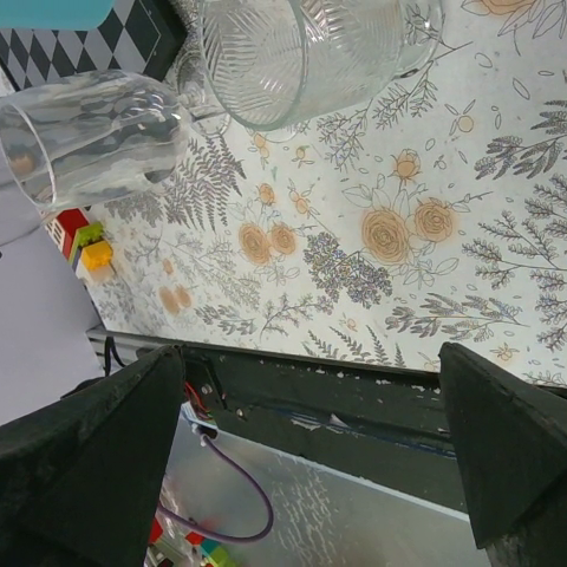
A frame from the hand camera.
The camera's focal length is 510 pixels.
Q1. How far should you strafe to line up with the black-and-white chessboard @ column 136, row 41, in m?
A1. 0.145 metres to the left or so.

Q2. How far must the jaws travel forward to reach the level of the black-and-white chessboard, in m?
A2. 0.342 metres ahead.

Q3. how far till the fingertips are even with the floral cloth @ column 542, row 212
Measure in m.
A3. Roughly 0.127 metres ahead of the tips.

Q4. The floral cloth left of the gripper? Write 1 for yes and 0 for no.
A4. 0

